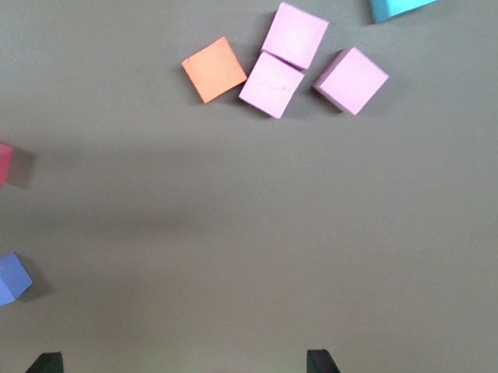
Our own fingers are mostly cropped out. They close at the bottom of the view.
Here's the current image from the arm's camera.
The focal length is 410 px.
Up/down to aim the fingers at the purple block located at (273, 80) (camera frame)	up
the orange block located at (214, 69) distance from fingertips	42.5 cm
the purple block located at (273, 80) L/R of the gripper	right
